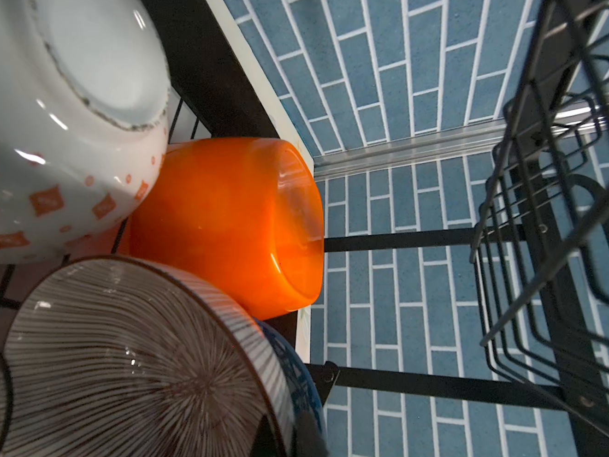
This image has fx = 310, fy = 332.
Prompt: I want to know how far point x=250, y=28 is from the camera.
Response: 0.395 meters.

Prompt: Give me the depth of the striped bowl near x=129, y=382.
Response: 0.123 meters.

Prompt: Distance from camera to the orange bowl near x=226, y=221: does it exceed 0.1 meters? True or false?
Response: True.

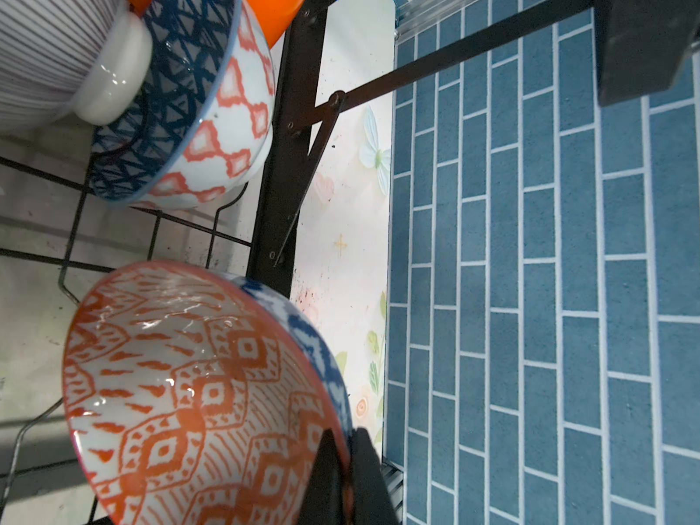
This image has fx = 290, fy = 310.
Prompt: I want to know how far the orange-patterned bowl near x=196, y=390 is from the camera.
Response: 0.138 meters.

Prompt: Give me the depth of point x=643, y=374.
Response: 0.322 meters.

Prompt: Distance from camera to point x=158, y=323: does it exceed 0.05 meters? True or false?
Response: True.

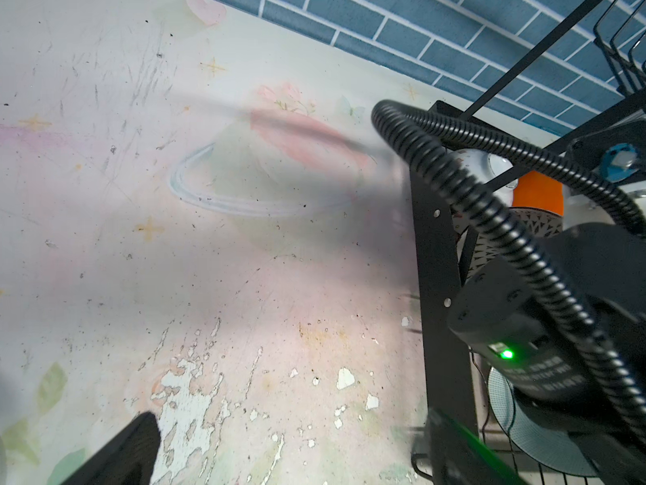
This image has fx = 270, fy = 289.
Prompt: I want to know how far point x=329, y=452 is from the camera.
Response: 0.237 meters.

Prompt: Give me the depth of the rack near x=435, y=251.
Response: 0.312 meters.

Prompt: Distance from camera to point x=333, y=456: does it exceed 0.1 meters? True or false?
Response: True.

